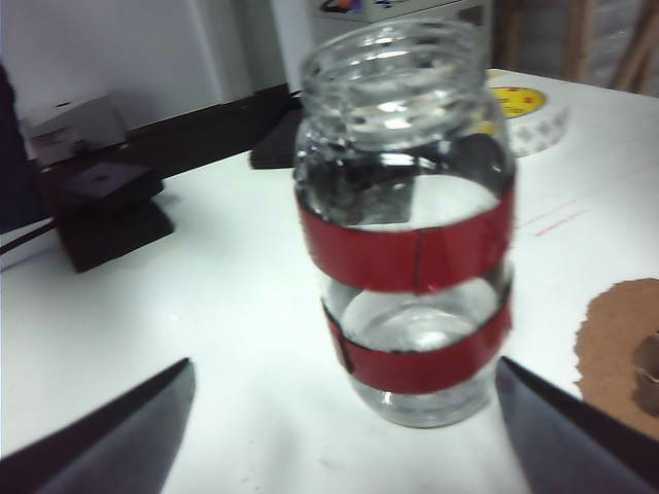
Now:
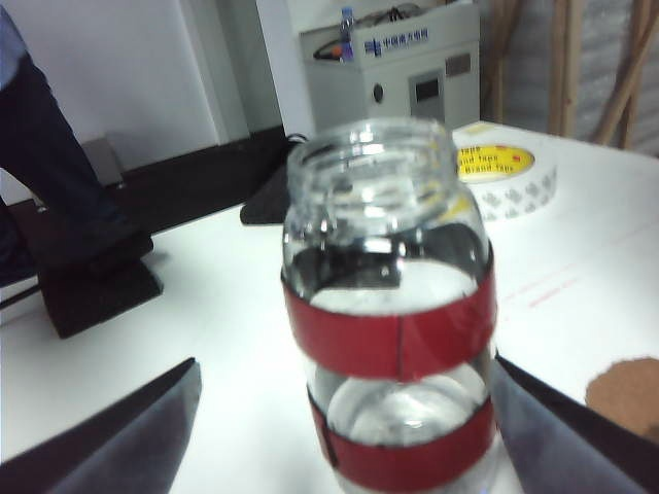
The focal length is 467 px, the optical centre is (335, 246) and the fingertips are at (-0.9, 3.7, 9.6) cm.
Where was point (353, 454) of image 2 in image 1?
[369, 359]
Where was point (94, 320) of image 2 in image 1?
[110, 255]
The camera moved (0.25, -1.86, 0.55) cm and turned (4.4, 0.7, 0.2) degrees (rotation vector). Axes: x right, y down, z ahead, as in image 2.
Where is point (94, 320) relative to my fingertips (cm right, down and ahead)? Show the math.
Same point in image 1: (110, 255)
Lens distortion: small
Without the rotation = (110, 255) rotated by (-4.4, -0.7, -0.2) degrees = (102, 292)
Disparity in y = 292 - 320 = -28 px
Pixels from centre = 292 - 246 = 46 px
Depth = (focal length * move down - pixels from centre * move ahead) / disparity = (467 * (-1.86) - 46 * 0.55) / (-28) = (-868.62 - 25.3) / (-28) = -893.92 / (-28) = 31.9 cm
Right of the camera ~ -16.3 cm
Down from the camera ~ 5.1 cm
Offset = (right, down, depth) - fingertips = (-16.3, 5.1, 31.9) - (-0.9, 3.7, 9.6) = (-15.4, 1.4, 22.3) cm
Would the fingertips close on that exact spot? no
